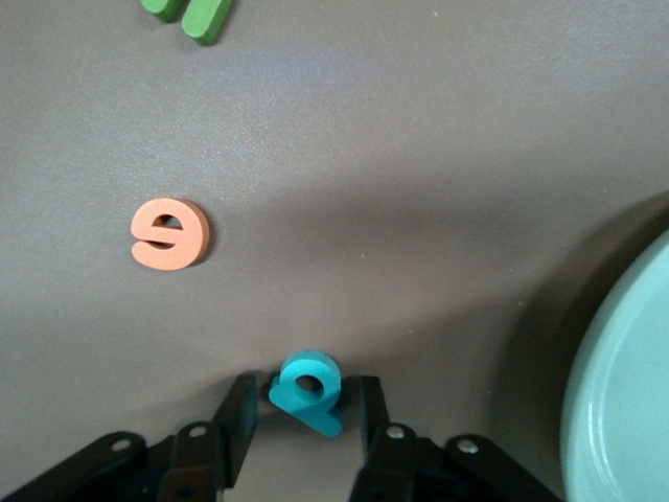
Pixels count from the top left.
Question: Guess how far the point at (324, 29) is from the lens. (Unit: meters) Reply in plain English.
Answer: I'd estimate 0.139 m.

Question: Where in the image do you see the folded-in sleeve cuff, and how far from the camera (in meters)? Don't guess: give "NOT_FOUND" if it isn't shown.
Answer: NOT_FOUND

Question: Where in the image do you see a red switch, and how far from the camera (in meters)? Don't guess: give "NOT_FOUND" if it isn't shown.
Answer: NOT_FOUND

